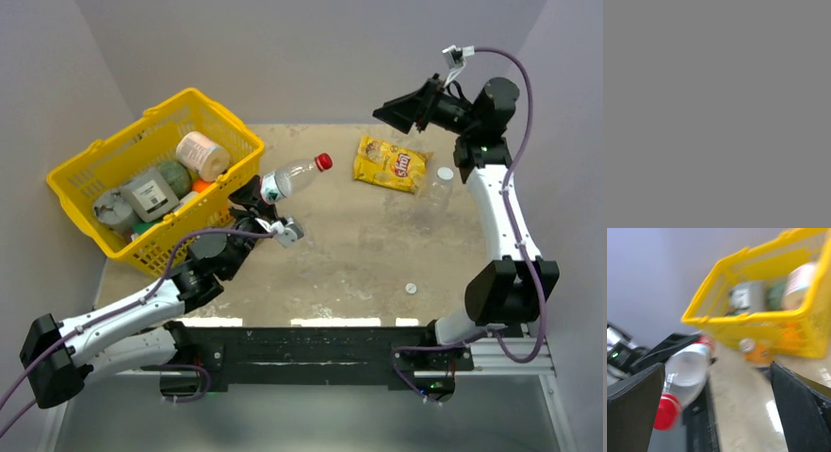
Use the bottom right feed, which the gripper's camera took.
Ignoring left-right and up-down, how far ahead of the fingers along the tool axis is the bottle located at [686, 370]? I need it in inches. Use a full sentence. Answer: Moving straight along its axis, the tool tip reaches the level of the bottle located at [686, 370] after 2.2 inches.
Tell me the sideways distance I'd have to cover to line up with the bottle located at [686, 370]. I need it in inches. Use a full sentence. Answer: Measured left/right from the fingertips, the bottle located at [686, 370] sits 1.8 inches to the left.
